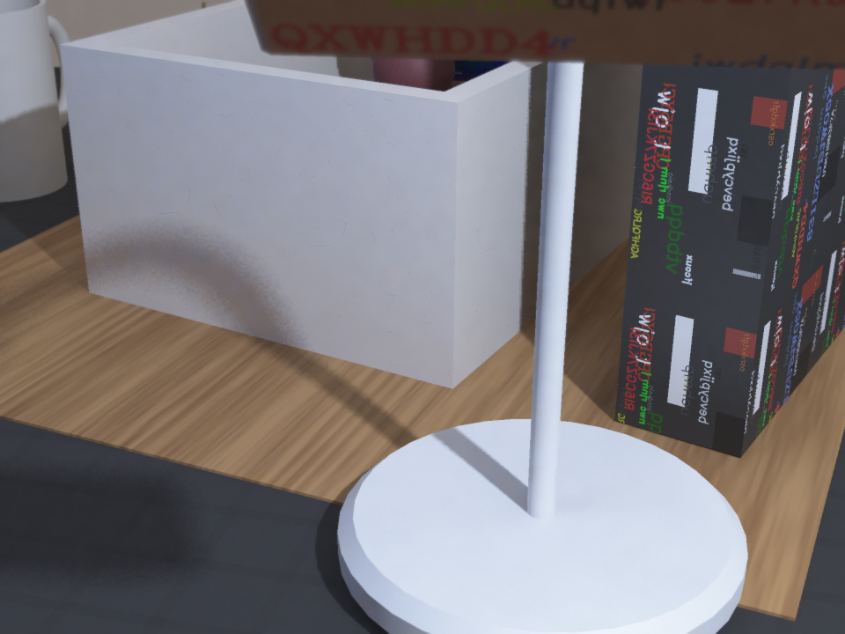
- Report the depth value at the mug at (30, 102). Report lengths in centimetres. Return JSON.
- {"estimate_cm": 70.4}
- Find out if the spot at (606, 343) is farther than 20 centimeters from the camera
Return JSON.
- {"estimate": true}
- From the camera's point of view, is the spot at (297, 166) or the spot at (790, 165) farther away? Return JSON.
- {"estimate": "spot at (297, 166)"}
